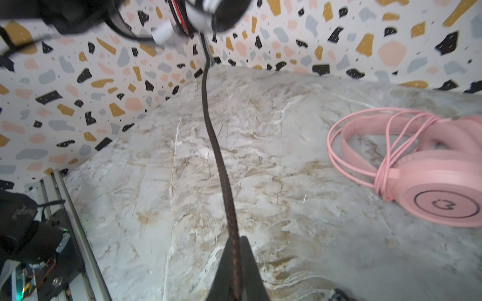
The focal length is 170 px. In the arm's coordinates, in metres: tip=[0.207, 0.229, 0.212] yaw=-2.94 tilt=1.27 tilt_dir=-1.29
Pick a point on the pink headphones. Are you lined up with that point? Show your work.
Pink headphones: pixel (432, 180)
Spot straight below the gripper: (269, 296)
Gap right in the picture ≈ 0.212 m
Gap up in the picture ≈ 0.084 m
Picture right, in the arm's axes = (cos(yaw), sin(yaw)) = (cos(-2.94), sin(-2.94)) = (-0.980, -0.200)
Picture up, in the arm's axes = (-sin(yaw), cos(yaw)) = (0.200, -0.980)
Move = gap right × picture right + gap up × picture up = 0.212 × (-0.980, -0.200) + 0.084 × (0.200, -0.980) = (-0.191, -0.125) m
Goal = tip + move = (0.207, 0.229) + (-0.191, -0.125) = (0.016, 0.104) m
Length of the move = √((-0.191)² + (-0.125)²) = 0.228 m
Lined up (within 0.02 m)? 0.228 ≥ 0.02, so no
